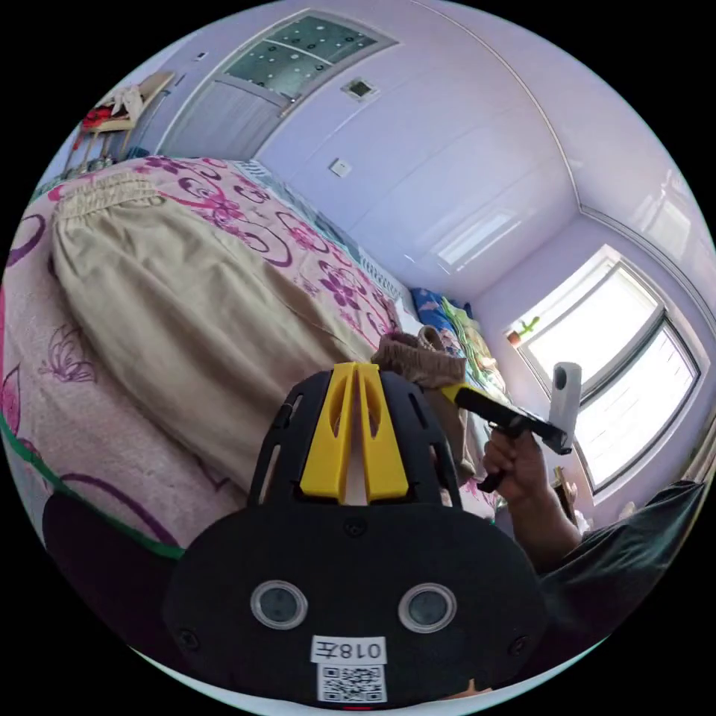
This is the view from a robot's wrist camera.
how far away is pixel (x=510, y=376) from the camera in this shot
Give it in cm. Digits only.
161.7
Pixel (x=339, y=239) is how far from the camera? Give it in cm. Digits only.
123.6
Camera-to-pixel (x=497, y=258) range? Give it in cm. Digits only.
181.4
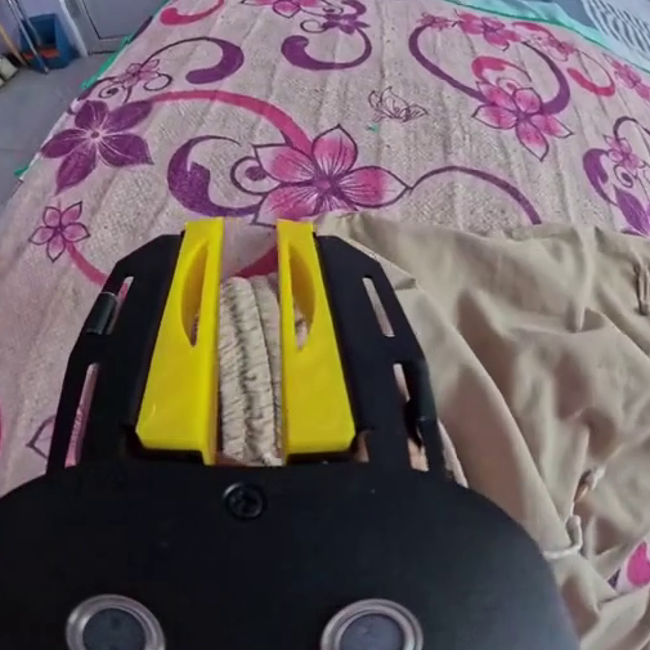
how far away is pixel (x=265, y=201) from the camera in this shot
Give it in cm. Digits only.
36.6
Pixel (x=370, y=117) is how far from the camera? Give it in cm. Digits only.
41.5
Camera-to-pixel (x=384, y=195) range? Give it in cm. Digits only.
38.5
